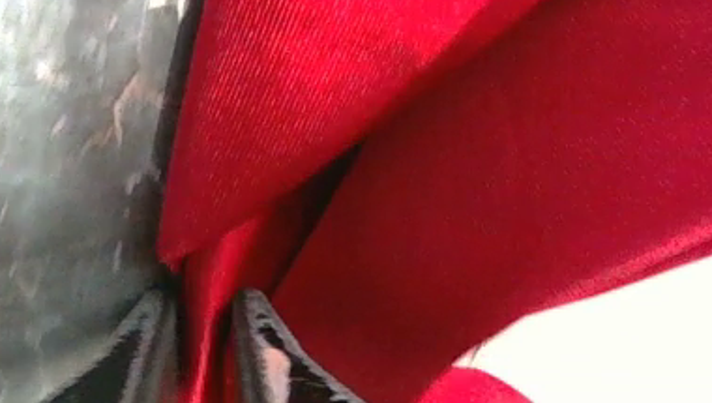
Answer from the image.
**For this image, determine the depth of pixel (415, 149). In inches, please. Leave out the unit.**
5.5

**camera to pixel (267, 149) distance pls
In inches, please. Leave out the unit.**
4.8

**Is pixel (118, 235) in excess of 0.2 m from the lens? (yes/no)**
No.

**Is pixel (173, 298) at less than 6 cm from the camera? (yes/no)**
No.

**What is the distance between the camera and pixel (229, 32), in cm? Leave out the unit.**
11.3

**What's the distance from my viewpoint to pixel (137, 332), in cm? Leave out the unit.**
11.5

